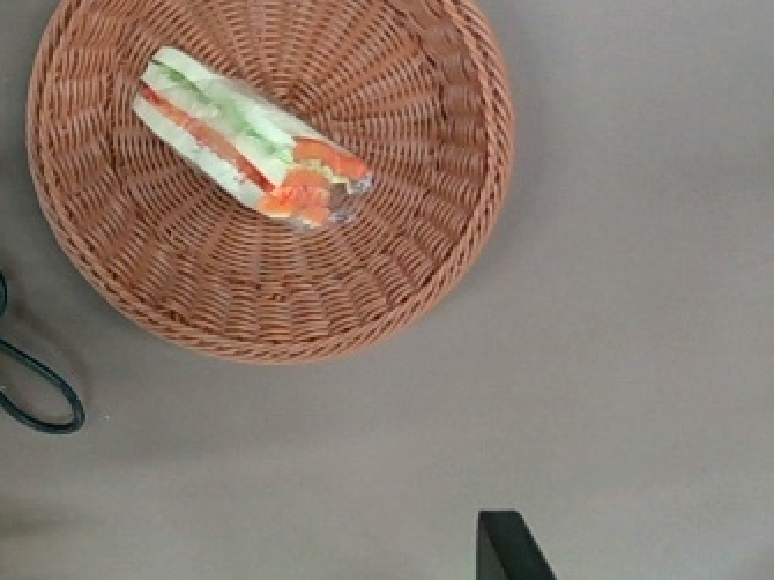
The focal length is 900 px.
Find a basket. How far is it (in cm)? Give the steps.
Position in the image: (98, 255)
Endpoints: (26, 129), (514, 129)
Size in pixels = 514 - 26 = 488 px
True size: about 29.7 cm
Distance = focal length * true size / size in pixels = 900 * 29.7 / 488 = 54.8 cm
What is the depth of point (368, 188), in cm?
57.9
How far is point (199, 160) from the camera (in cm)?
53.0
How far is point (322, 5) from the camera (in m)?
0.555
